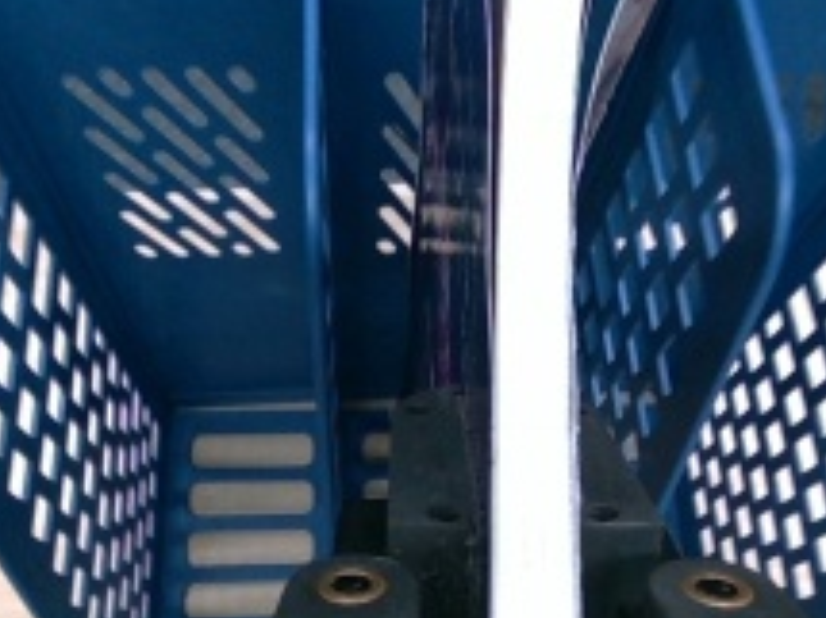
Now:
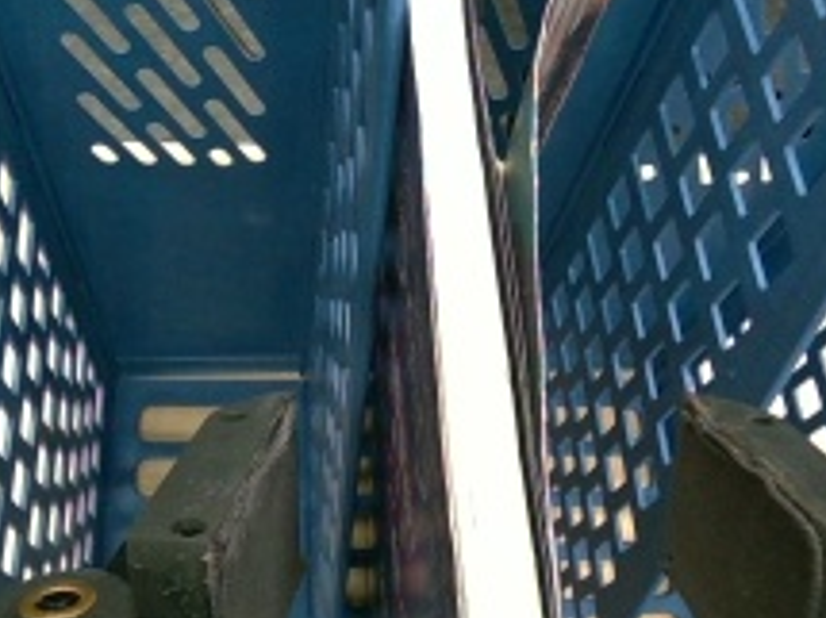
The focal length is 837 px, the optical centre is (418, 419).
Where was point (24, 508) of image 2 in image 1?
[89, 550]
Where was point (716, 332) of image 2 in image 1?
[640, 420]
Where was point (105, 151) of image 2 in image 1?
[146, 249]
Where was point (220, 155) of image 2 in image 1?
[242, 248]
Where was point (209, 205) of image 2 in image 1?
[236, 283]
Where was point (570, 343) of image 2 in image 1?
hidden
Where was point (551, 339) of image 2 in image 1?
hidden
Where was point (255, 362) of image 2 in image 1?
[290, 396]
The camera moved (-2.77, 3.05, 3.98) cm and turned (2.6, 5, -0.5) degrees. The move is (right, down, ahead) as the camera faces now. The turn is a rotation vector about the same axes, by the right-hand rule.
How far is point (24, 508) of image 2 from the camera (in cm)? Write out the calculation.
Match in image 1: (89, 550)
Lens distortion: small
Corrected for the turn = (89, 550) rotated by (-2.6, -5, 0.5) degrees = (-3, 592)
Disparity in y = 592 - 508 = 84 px
Pixels from centre = 592 - 419 = 173 px
Depth = (focal length * move down - pixels from centre * move ahead) / disparity = (837 * 3.05 - 173 * 3.98) / 84 = (2552.85 - 688.54) / 84 = 1864.31 / 84 = 22.2 cm
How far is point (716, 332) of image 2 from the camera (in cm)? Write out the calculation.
Match in image 1: (640, 420)
Lens distortion: small
Corrected for the turn = (640, 420) rotated by (-2.6, -5, 0.5) degrees = (563, 459)
Disparity in x = 563 - 716 = -153 px
Pixels from centre = 563 - 418 = 145 px
Depth = (focal length * move right - pixels from centre * move ahead) / disparity = (837 * (-2.77) - 145 * 3.98) / (-153) = (-2318.49 - 577.1) / (-153) = -2895.59 / (-153) = 18.9 cm
